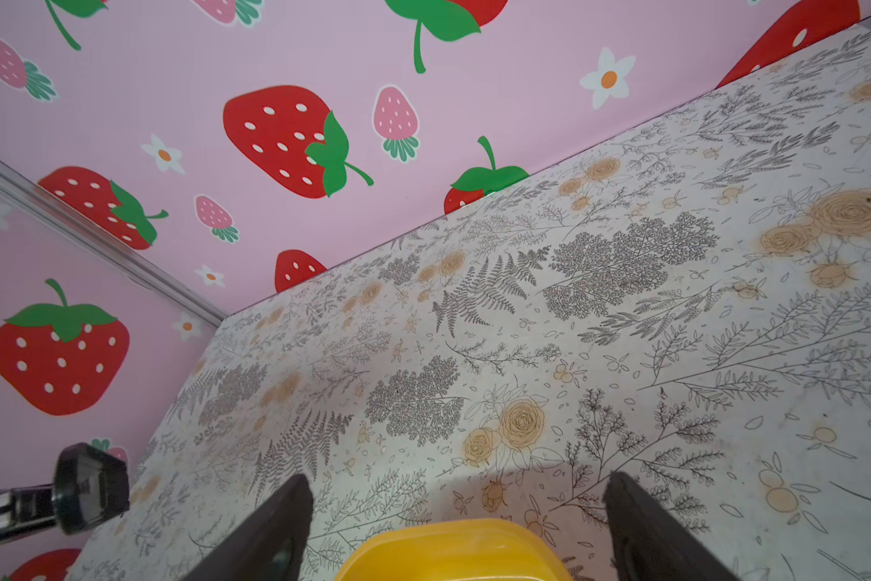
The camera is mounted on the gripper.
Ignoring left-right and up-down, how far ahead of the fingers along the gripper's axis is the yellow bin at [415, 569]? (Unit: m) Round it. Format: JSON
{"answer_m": 0.07}
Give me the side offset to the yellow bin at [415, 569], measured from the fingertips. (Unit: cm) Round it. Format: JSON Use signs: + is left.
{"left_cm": 3}
